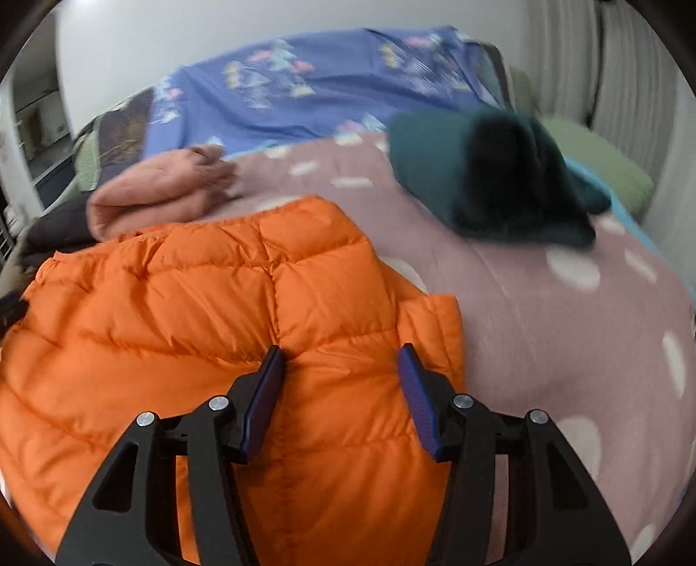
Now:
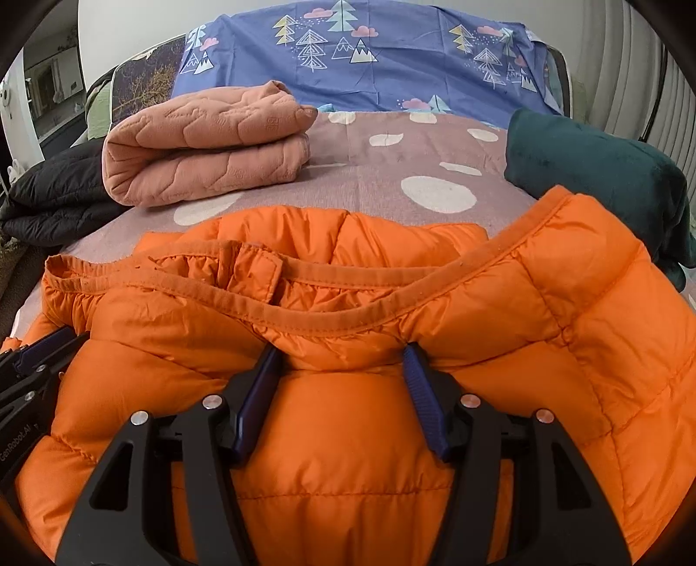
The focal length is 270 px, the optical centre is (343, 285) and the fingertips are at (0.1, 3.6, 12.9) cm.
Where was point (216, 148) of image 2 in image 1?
[152, 202]
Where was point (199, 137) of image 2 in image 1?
[141, 197]
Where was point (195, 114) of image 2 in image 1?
[136, 184]
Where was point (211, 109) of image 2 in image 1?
[145, 179]
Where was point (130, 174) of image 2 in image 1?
[105, 223]
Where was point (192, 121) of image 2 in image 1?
[135, 188]
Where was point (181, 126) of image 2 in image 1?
[130, 192]
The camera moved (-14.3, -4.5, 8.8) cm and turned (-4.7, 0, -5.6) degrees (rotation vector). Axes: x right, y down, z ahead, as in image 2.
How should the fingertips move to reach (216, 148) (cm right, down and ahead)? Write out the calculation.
Same point in image 1: (152, 202)
Lens distortion: too large to triangulate
Depth by eye ≈ 20.5 cm
Right of the camera ≈ -11.7 cm
Down from the camera ≈ -12.6 cm
Offset = (right, down, depth) - fingertips = (-11.7, -12.6, 20.5) - (0.1, 3.6, 12.9) = (-11.8, -16.2, 7.6) cm
If I closed now, would that point be between the fingertips? no
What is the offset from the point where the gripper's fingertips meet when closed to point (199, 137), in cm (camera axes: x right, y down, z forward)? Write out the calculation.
Same point in image 1: (141, 197)
Lens distortion: too large to triangulate
Depth by eye ≈ 18.3 cm
Right of the camera ≈ -12.5 cm
Down from the camera ≈ -12.8 cm
Offset = (right, down, depth) - fingertips = (-12.5, -12.8, 18.3) - (0.1, 3.6, 12.9) = (-12.6, -16.4, 5.4) cm
If I closed now, would that point be between the fingertips? no
